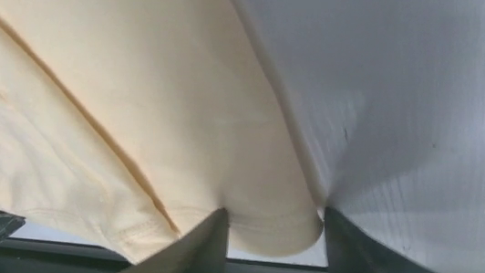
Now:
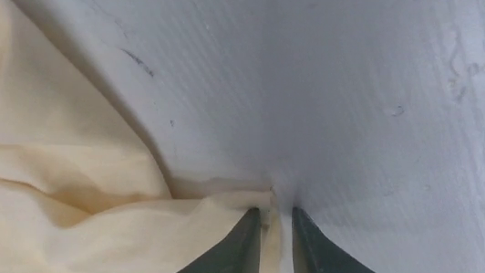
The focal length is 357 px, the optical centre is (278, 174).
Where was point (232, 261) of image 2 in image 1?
on the gripper
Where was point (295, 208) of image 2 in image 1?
on the gripper
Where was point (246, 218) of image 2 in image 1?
on the gripper
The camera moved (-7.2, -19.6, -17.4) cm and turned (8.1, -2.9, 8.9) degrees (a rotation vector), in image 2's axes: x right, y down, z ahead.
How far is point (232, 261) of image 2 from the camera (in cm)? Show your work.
Same point in image 1: it moves with the camera, so can't triangulate
Depth by eye ≈ 8.9 cm
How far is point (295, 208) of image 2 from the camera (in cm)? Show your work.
Same point in image 1: it moves with the camera, so can't triangulate
Depth by eye ≈ 14.1 cm
